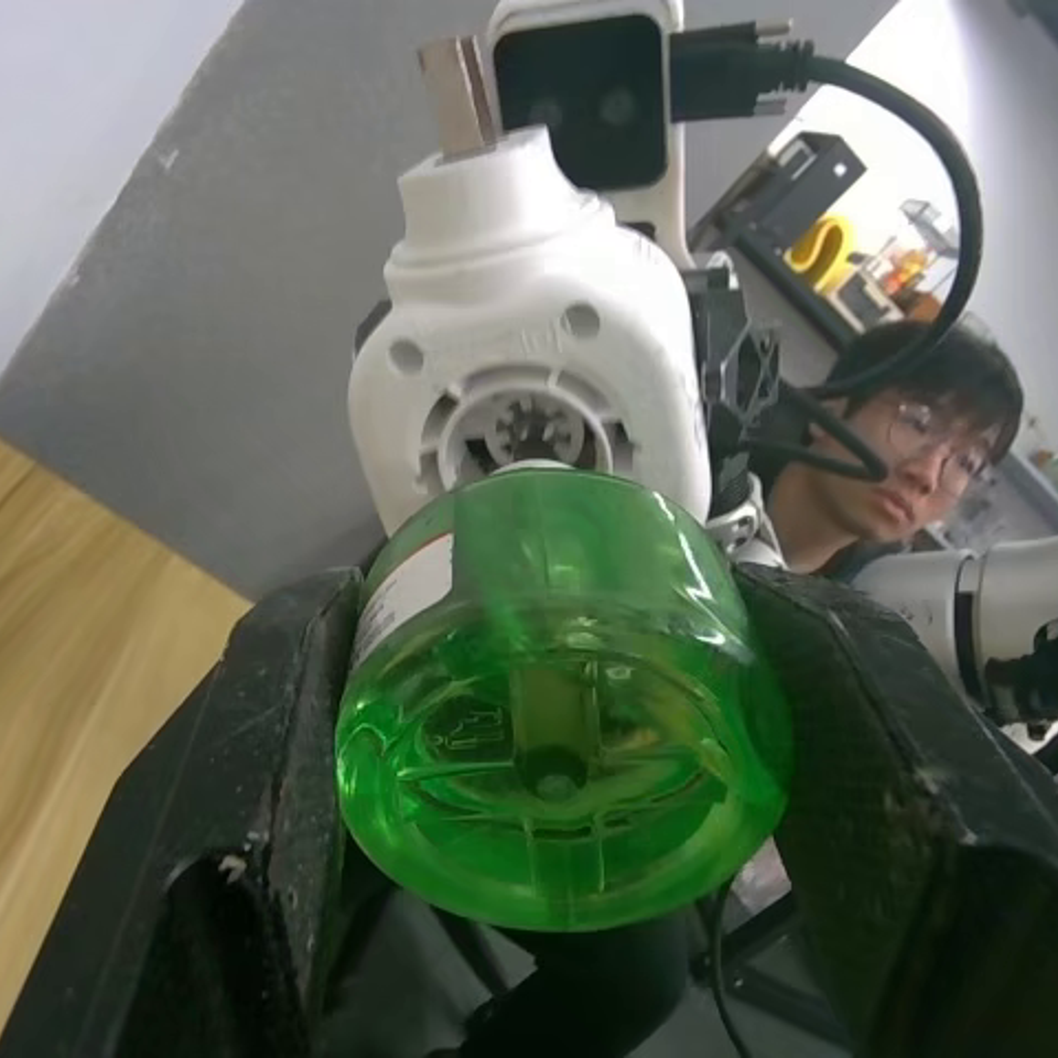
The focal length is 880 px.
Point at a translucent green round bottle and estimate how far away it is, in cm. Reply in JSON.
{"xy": [565, 739], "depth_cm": 7.9}
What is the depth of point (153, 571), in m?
0.579
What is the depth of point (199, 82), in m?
0.623
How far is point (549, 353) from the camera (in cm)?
12.1
